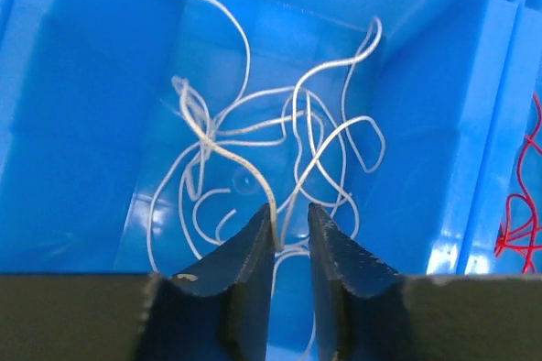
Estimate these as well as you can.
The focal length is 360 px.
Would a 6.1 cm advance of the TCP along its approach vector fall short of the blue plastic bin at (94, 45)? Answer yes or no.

no

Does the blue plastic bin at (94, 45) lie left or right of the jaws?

left

